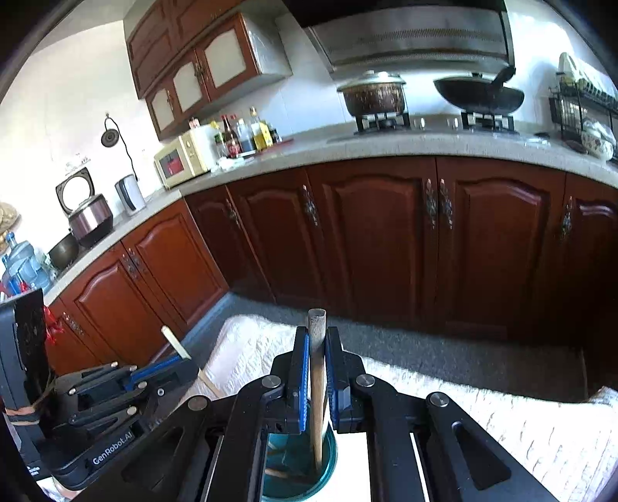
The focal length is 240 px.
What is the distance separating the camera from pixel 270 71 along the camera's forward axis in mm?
803

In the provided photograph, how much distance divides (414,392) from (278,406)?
260mm

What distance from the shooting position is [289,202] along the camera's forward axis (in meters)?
0.821

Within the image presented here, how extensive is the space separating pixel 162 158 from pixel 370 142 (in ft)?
4.605

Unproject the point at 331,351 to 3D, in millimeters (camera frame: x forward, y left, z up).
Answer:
(93, -8, -31)

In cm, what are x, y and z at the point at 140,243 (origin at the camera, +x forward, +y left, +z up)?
(93.6, 82.6, 15.3)

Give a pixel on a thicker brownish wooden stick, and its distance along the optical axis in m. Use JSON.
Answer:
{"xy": [316, 347], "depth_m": 0.107}

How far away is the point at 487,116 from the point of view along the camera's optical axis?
50.1cm

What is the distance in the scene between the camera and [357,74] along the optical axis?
81.4 centimetres

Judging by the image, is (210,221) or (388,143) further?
(210,221)

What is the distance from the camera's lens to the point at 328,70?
82.0 centimetres

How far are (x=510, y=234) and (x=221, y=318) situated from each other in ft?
4.871

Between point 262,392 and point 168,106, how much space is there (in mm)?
1777

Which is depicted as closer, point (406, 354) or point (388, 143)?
point (388, 143)

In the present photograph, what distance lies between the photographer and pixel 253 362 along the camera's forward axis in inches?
15.35

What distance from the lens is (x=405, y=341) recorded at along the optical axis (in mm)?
929

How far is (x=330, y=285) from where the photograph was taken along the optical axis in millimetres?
1003
